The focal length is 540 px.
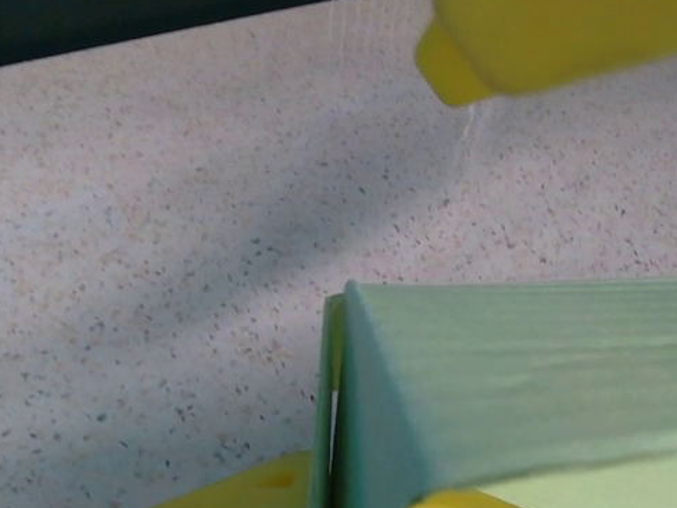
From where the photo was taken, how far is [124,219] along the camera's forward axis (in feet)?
0.889

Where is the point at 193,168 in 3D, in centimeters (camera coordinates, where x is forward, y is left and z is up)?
(30.9, 8.3, 4.8)

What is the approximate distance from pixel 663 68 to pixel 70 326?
502 millimetres

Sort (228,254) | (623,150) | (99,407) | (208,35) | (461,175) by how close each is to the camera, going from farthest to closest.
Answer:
(208,35)
(623,150)
(461,175)
(228,254)
(99,407)

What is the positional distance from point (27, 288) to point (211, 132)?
15.0 centimetres

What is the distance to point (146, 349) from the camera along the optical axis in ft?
0.703

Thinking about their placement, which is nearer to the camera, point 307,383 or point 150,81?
point 307,383

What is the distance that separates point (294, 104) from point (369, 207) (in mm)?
119

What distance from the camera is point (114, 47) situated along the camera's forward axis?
1.361 feet

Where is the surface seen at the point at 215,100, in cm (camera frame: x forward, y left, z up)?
(36.7, 8.3, 10.3)

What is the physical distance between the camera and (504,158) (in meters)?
0.344

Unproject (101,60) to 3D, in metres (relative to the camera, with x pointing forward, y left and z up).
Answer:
(0.398, 0.174, 0.142)

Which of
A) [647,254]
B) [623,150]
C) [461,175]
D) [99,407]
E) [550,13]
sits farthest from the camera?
[623,150]

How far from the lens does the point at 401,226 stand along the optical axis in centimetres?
28.5

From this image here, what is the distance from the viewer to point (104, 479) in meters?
0.174

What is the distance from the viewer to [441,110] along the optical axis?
38.2 cm

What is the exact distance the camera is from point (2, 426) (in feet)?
0.605

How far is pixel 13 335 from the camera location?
0.213 metres

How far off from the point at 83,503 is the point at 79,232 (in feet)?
0.452

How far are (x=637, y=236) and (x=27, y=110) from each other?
1.219ft

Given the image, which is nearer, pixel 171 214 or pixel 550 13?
pixel 550 13

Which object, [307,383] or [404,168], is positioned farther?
[404,168]
